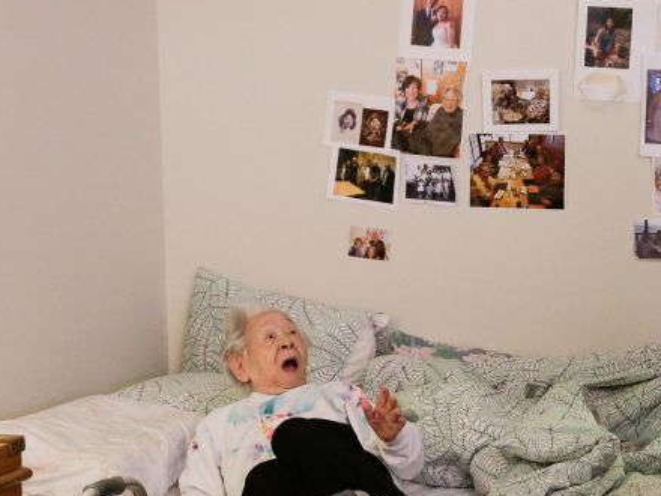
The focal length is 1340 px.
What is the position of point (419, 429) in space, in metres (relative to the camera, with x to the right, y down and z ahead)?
(0.20, 0.40, 2.92)

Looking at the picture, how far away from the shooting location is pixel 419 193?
147 inches

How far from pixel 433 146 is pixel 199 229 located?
29.9 inches

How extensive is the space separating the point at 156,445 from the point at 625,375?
114 cm

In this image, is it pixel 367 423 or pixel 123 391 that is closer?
pixel 367 423

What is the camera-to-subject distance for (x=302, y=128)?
3845 mm

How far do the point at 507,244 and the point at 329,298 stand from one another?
0.55 metres

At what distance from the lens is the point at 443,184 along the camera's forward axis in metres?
3.71

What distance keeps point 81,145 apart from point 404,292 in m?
0.97

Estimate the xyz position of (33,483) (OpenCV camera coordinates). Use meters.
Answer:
(-0.62, 0.49, 2.84)

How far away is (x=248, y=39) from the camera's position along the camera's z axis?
12.8 ft

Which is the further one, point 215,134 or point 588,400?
point 215,134

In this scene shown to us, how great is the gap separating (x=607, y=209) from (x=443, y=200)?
18.0 inches

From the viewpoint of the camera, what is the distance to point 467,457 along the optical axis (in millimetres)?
2877

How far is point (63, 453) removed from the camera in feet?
9.82

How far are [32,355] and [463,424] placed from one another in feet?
3.81

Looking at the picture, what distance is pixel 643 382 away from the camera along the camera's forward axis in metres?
3.17

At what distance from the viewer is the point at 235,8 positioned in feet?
12.8

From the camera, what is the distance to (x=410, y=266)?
3.76 metres

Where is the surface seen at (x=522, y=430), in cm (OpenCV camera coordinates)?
(40, 38, 279)

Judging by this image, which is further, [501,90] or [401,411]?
[501,90]
